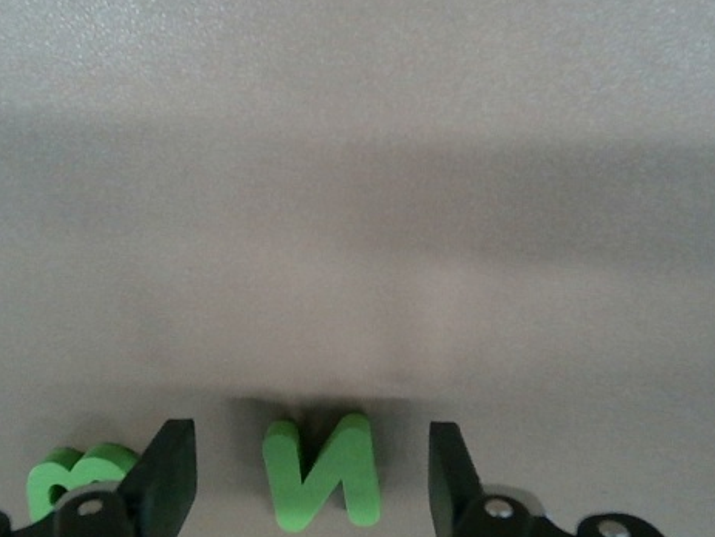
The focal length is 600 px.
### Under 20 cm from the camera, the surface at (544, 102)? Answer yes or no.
yes

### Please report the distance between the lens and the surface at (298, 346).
17 cm

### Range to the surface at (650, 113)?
14 cm

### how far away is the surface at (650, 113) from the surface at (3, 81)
16 cm

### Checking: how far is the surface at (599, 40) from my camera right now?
14 cm

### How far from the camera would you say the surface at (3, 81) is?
15 cm

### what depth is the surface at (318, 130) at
15 cm

